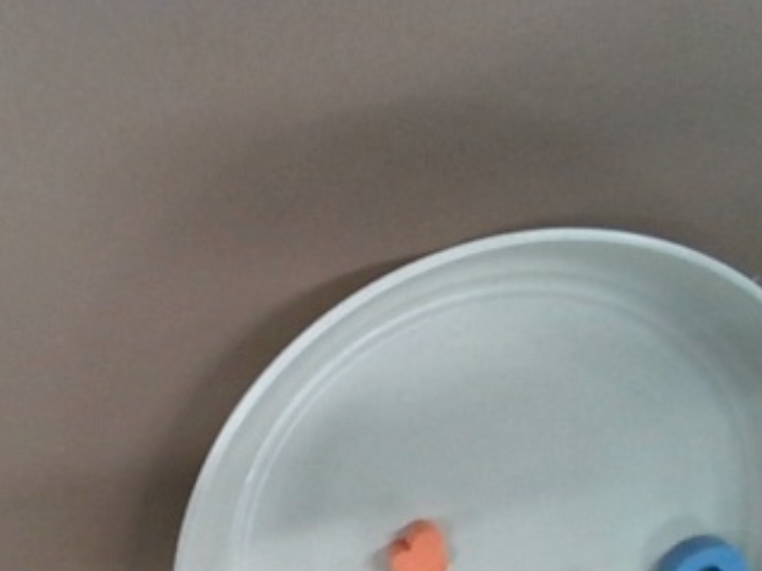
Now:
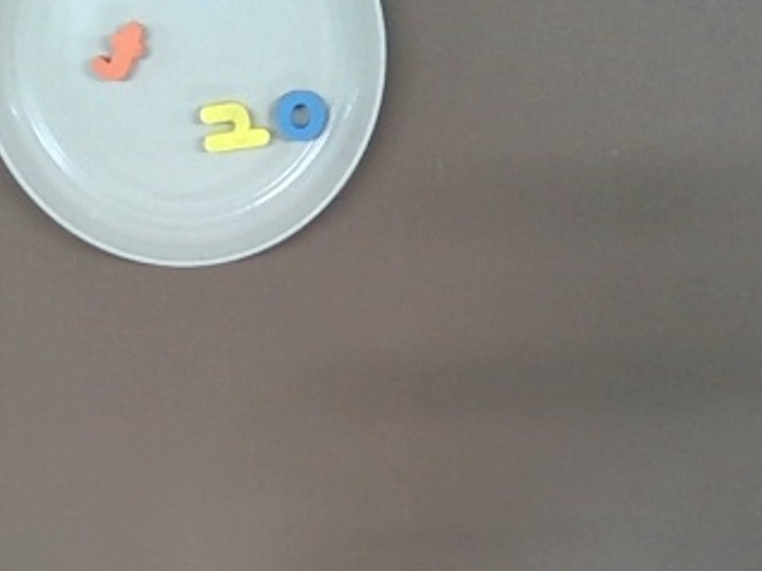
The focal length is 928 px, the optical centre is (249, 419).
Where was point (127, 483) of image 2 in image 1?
out of view
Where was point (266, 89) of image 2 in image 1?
[641, 552]
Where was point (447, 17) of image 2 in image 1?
out of view
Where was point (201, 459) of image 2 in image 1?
out of view
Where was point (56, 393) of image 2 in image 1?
out of view
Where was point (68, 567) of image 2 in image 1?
out of view
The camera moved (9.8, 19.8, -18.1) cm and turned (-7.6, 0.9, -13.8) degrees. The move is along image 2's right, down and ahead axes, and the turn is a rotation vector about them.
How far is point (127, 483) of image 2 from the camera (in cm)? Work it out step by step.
In image 1: out of view, so can't triangulate
Depth by eye: about 57.8 cm
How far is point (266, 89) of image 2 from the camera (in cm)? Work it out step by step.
In image 1: (641, 552)
Lens distortion: small
With the camera's turn undone = (641, 552) rotated by (7.6, -0.9, 13.8) degrees = (590, 514)
Shift in y = 514 - 89 = 425 px
Pixels from centre = 514 - 419 = 95 px
Depth = (focal length * move down - pixels from centre * move ahead) / shift = (928 * 19.8 - 95 * (-18.1)) / 425 = (18374.4 - (-1719.5)) / 425 = 20093.9 / 425 = 47.3 cm
